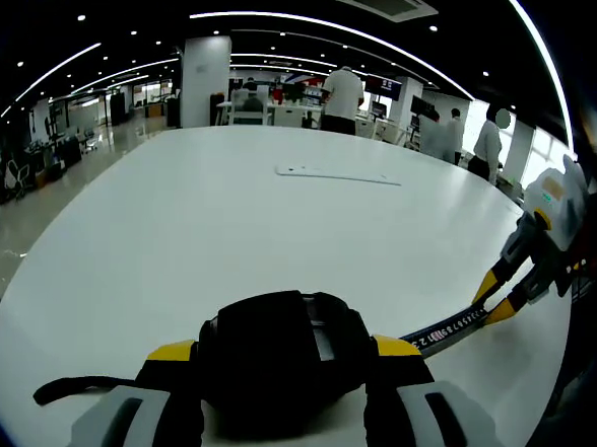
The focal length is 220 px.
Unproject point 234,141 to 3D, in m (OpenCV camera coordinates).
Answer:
(-0.179, -0.232, 0.553)

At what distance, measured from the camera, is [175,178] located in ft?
1.092

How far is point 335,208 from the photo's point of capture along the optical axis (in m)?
0.311

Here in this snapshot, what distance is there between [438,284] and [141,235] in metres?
0.355

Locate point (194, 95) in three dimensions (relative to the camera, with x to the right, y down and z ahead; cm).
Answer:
(-231.3, -292.6, 381.9)

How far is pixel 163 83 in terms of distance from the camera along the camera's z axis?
3958 millimetres

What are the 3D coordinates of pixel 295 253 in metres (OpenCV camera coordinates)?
(-0.003, 0.031, 0.221)

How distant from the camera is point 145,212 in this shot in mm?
244

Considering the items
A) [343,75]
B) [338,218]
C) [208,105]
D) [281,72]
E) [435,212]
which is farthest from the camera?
[281,72]

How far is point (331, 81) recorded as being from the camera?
227.6 centimetres

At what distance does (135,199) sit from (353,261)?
330 mm

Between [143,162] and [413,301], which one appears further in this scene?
[143,162]

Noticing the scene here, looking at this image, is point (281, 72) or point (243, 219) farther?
point (281, 72)

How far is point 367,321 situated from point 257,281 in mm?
103

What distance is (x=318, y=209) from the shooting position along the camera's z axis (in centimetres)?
30.0

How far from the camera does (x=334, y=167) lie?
0.457m

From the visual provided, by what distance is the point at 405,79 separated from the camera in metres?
4.607

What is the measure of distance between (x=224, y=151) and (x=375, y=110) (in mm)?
3817

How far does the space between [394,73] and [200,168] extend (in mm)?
6949

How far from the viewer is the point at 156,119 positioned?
393.6 cm

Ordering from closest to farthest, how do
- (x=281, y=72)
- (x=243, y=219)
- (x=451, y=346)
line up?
(x=451, y=346) → (x=243, y=219) → (x=281, y=72)

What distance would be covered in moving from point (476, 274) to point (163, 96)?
6.478 metres

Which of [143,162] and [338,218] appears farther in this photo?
[143,162]
